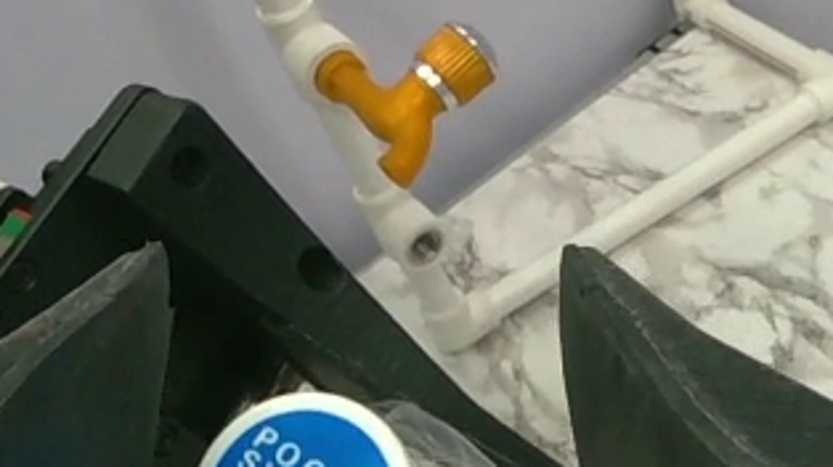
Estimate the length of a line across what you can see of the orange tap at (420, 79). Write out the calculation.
True size ≈ 6.9 cm
Edge pixels: (366, 123), (474, 38)
Size in pixels = √((474 − 366)² + (123 − 38)²) = 137 px
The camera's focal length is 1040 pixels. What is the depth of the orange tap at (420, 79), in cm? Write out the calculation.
Distance from the camera = focal length × true size / size in pixels = 1040 × 6.9 / 137 = 52.4 cm
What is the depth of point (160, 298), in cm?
14.1
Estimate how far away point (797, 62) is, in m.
0.85
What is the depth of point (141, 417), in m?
0.13
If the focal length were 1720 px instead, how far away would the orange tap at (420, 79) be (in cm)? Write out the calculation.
Distance from the camera = focal length × true size / size in pixels = 1720 × 6.9 / 137 = 86.6 cm
